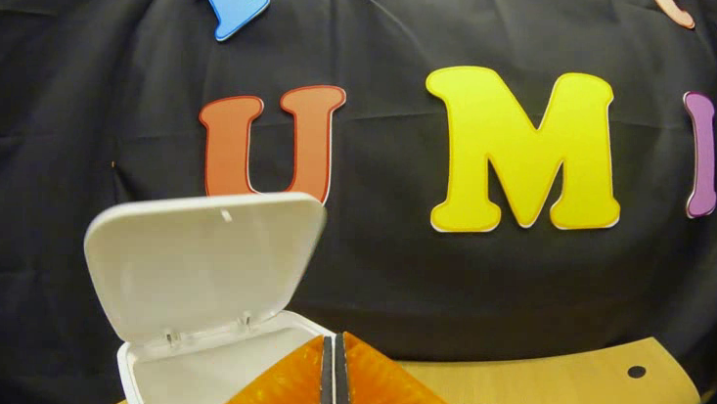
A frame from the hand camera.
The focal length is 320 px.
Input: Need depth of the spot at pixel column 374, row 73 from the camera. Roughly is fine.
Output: Approximately 50 cm.
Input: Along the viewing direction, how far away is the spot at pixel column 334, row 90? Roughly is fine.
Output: 51 cm.
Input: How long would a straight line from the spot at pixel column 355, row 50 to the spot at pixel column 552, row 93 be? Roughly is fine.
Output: They're about 35 cm apart.
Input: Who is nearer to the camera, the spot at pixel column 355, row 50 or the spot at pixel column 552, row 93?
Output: The spot at pixel column 552, row 93 is closest.
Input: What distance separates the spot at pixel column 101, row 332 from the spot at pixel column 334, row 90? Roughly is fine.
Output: My estimate is 82 cm.
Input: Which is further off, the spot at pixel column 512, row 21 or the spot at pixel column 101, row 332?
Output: The spot at pixel column 101, row 332 is farther.
